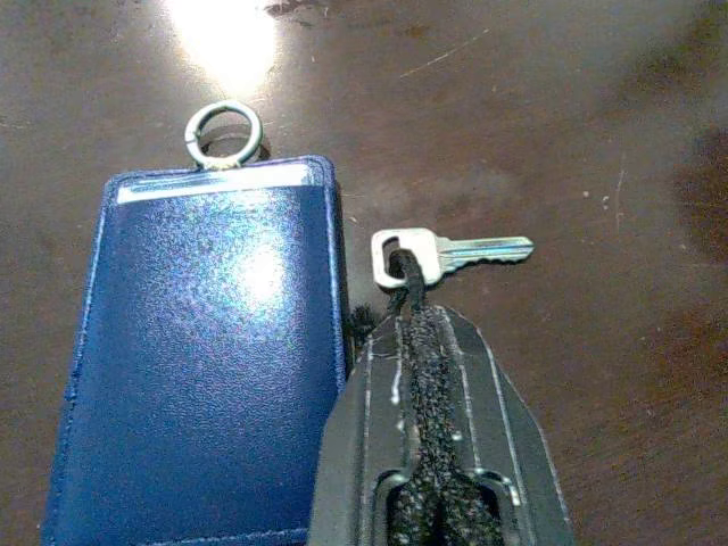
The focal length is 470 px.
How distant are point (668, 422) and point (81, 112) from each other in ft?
0.638

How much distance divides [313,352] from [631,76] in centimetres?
13.8

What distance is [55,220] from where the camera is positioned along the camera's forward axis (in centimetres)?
13.6

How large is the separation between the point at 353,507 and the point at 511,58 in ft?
0.502

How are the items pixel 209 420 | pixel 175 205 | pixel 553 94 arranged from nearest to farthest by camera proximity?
pixel 209 420, pixel 175 205, pixel 553 94

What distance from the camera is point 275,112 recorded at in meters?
0.152

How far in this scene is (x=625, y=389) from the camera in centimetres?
11.1

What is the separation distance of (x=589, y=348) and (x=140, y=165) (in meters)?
0.139

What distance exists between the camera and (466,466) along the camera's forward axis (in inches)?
2.57

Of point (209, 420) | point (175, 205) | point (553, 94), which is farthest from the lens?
point (553, 94)

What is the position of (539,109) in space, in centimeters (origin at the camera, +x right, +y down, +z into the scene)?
(5.5, -5.2, 14.9)

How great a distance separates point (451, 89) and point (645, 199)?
2.72 inches

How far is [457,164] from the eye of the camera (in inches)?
5.53

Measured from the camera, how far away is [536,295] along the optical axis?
0.123 metres

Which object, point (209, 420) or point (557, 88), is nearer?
point (209, 420)

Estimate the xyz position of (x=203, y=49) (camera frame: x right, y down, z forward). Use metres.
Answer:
(-0.060, -0.081, 0.167)

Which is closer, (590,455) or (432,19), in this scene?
(590,455)

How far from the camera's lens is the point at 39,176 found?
0.144 metres

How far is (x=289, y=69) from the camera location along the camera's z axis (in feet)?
0.529

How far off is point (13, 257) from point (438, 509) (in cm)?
13.4

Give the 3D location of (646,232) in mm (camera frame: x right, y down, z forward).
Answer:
(76, -11, 128)

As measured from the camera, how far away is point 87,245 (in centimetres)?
13.3

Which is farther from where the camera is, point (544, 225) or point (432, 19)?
point (432, 19)
